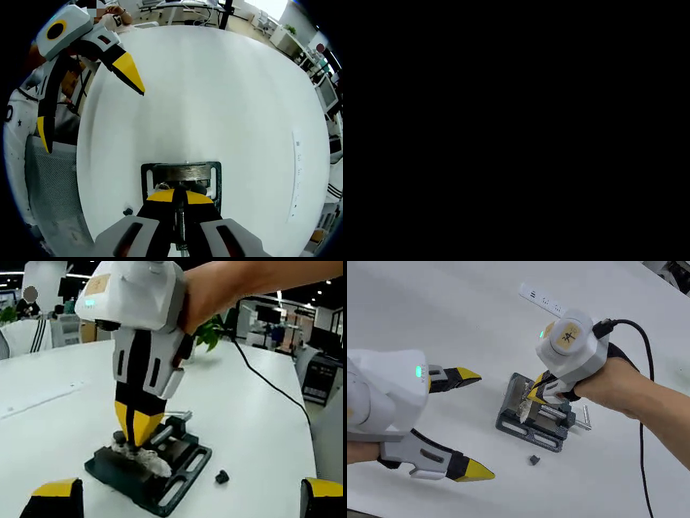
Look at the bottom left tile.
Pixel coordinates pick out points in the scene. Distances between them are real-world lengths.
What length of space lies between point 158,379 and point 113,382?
44.1 cm

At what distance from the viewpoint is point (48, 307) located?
15.096ft

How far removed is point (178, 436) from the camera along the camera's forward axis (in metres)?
0.321

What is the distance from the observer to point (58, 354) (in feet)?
2.869

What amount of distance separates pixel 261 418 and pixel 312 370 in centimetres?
272.6

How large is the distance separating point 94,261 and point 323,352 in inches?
256.15

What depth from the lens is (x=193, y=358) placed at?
37.09 inches

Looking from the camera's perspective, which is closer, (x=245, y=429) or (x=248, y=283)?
(x=248, y=283)

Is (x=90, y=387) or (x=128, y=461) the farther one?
(x=90, y=387)

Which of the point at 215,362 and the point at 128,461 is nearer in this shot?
the point at 128,461

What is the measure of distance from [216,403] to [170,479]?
0.984 ft

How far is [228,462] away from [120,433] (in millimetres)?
174

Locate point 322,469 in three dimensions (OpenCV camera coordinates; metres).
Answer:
(0.277, 0.149, 0.284)

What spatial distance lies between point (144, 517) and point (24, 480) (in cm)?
17.6

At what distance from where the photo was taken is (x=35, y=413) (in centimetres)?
37.2

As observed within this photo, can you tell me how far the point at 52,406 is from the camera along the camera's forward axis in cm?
41.0

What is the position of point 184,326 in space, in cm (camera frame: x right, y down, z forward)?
(1.1, -5.6, 17.5)

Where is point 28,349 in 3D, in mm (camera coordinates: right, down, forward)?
(-766, -212, 887)

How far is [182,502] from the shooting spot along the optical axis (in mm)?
223

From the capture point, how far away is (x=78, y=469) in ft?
0.841

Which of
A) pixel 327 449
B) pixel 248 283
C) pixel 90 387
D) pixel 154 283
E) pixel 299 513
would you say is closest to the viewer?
pixel 154 283

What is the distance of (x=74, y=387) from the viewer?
1.738 feet

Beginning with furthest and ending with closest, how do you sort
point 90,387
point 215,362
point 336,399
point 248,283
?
point 215,362
point 90,387
point 336,399
point 248,283
